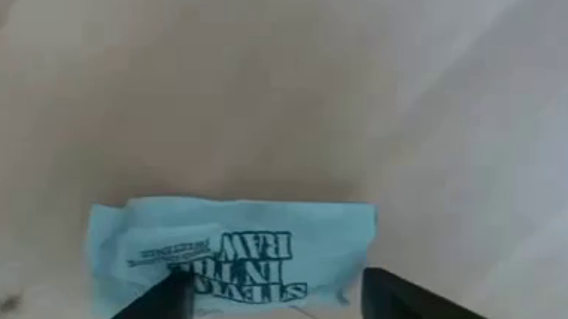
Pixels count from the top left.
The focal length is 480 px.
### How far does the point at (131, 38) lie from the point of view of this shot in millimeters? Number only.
81

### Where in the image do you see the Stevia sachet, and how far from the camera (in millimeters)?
(227, 252), 101mm

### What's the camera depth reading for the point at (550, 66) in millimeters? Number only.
105

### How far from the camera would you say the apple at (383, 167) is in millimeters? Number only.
Not in this picture.

